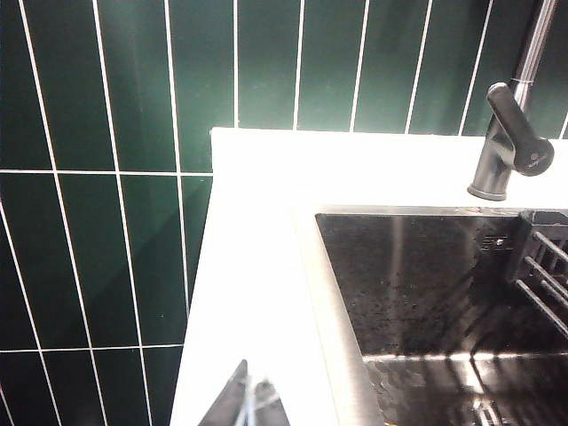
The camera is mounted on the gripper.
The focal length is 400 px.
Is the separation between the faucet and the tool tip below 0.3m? No
